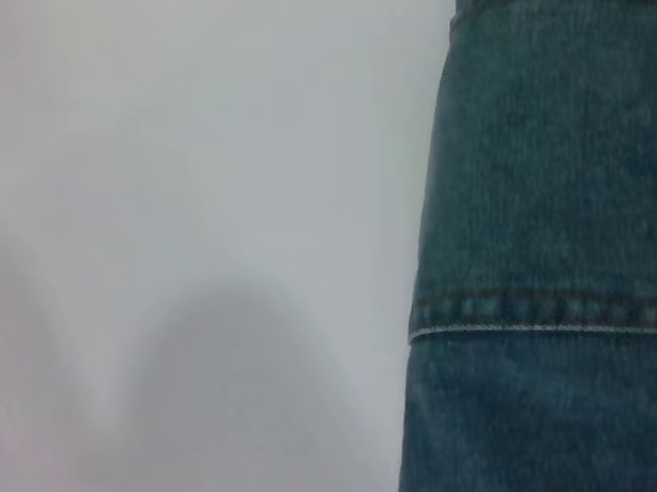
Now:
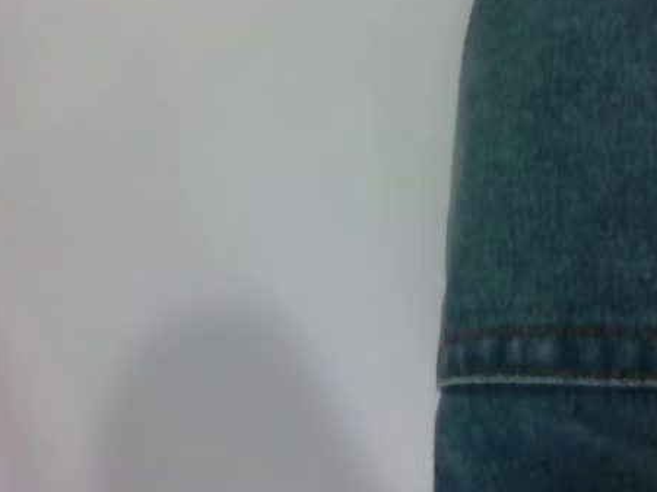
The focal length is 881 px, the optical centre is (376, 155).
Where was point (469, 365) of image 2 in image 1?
[433, 320]
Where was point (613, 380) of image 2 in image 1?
[537, 326]
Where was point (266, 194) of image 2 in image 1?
[275, 195]
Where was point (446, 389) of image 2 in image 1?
[415, 339]
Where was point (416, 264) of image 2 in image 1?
[393, 253]
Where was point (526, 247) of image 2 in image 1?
[479, 234]
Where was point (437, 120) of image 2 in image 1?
[414, 143]
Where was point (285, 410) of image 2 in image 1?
[284, 364]
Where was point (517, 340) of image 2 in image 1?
[470, 300]
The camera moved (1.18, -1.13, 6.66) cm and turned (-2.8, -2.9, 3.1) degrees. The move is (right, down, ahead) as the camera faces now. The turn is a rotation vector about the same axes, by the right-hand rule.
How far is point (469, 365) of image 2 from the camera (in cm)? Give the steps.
Match in image 1: (433, 320)
Lens distortion: small
Without the rotation = (433, 320) rotated by (2.8, 2.9, -3.1) degrees = (485, 272)
Parallax in y = 272 − 365 = -93 px
Pixels from centre = 272 − 155 = 117 px
Depth = (focal length × move down − pixels from centre × move ahead) ÷ parallax = (881 × (-1.13) − 117 × 6.66) ÷ (-93) = (-995.53 − 779.22) ÷ (-93) = -1774.75 ÷ (-93) = 19.1 cm
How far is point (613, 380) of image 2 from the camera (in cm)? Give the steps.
Match in image 1: (537, 326)
Lens distortion: small
Without the rotation = (537, 326) rotated by (2.8, 2.9, -3.1) degrees = (590, 273)
Parallax in y = 273 − 380 = -107 px
Pixels from centre = 273 − 155 = 118 px
Depth = (focal length × move down − pixels from centre × move ahead) ÷ parallax = (881 × (-1.13) − 118 × 6.66) ÷ (-107) = (-995.53 − 785.88) ÷ (-107) = -1781.41 ÷ (-107) = 16.6 cm
